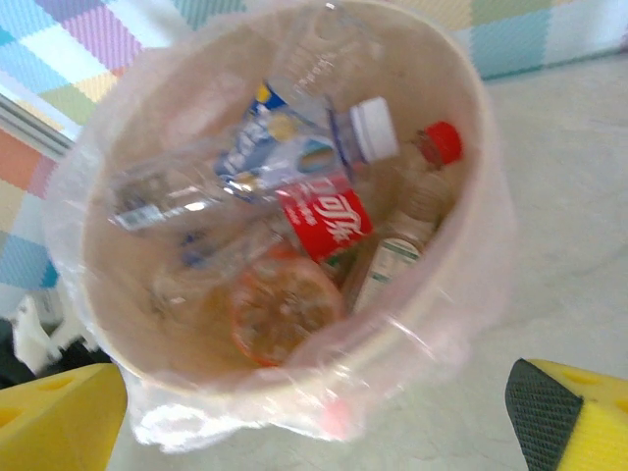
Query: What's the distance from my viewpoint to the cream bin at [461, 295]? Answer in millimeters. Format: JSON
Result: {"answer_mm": 162}
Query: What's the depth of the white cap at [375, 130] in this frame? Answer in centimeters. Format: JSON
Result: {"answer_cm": 20.3}
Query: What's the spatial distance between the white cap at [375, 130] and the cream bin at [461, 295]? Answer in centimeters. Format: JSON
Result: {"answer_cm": 9.6}
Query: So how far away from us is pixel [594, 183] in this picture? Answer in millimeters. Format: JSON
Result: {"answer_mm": 433}
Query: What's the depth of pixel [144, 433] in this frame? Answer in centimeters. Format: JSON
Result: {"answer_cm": 18.6}
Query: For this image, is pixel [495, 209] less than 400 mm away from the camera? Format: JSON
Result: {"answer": true}
